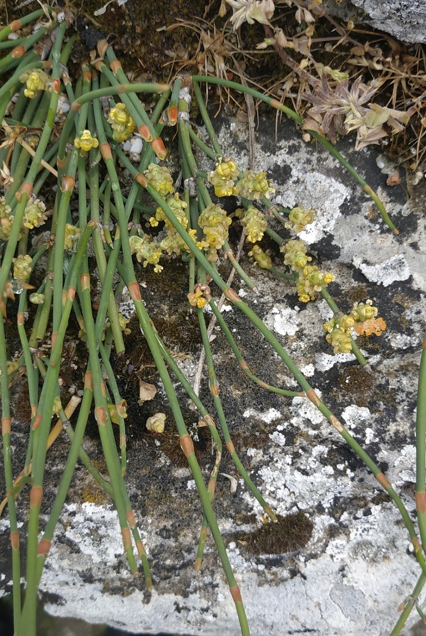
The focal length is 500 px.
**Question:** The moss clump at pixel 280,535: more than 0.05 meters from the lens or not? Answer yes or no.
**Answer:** yes

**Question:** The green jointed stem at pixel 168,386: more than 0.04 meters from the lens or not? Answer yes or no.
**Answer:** yes

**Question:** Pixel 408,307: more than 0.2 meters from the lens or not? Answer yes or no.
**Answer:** no

